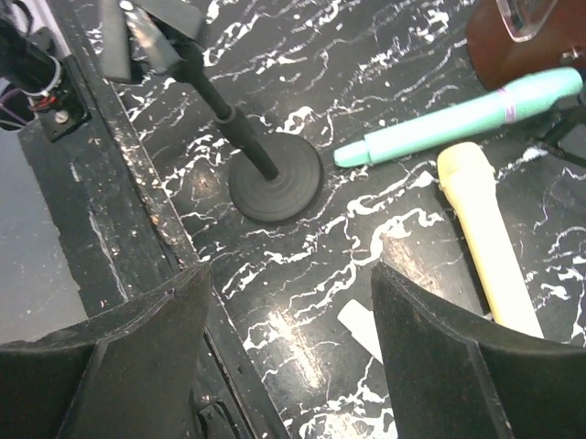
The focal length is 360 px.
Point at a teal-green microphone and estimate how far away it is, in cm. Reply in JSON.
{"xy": [527, 96], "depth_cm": 33.1}
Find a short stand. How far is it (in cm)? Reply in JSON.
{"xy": [276, 178], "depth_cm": 39.6}
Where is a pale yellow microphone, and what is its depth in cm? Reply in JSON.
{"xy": [464, 169], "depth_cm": 32.1}
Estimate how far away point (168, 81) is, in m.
0.48
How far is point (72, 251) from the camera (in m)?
0.45
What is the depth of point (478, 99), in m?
0.35
